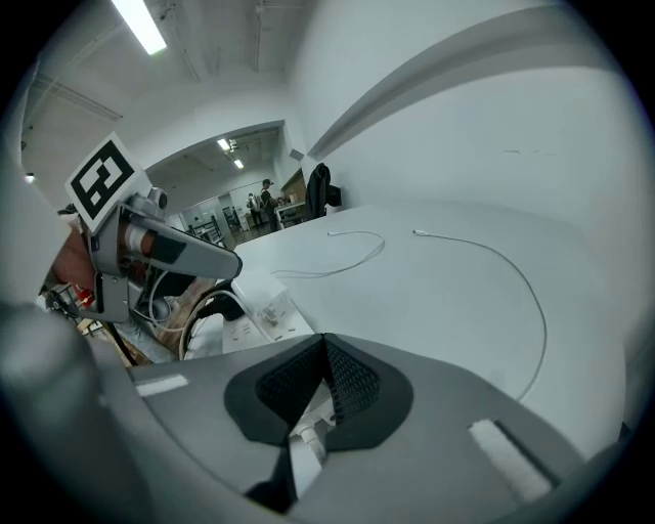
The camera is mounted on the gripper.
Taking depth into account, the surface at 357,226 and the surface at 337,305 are 37 centimetres apart.
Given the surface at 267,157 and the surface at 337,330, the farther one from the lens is the surface at 267,157.
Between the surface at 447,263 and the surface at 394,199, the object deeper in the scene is the surface at 394,199.
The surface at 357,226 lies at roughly 52 centimetres from the camera.
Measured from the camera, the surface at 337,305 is 20 centimetres away.
